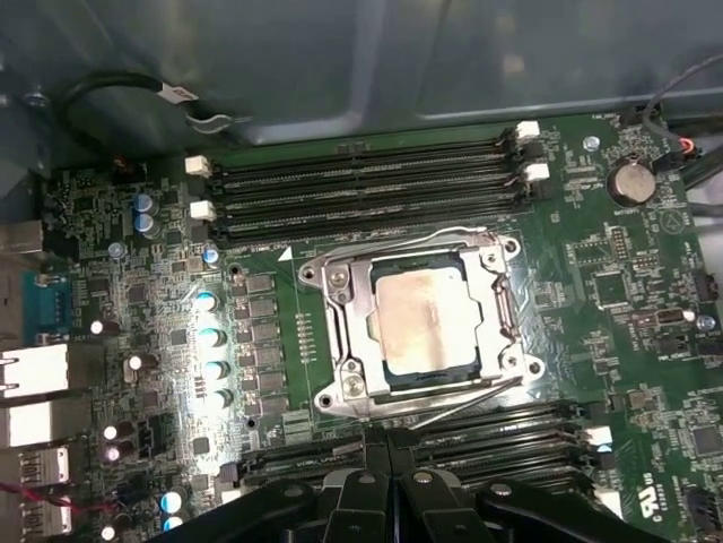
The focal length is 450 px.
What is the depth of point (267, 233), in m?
0.199
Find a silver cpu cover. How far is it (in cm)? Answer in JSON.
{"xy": [427, 321], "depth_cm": 19.2}
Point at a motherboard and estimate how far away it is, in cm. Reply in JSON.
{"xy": [246, 306], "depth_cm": 19.4}
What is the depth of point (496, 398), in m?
0.195
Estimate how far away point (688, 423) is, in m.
0.201
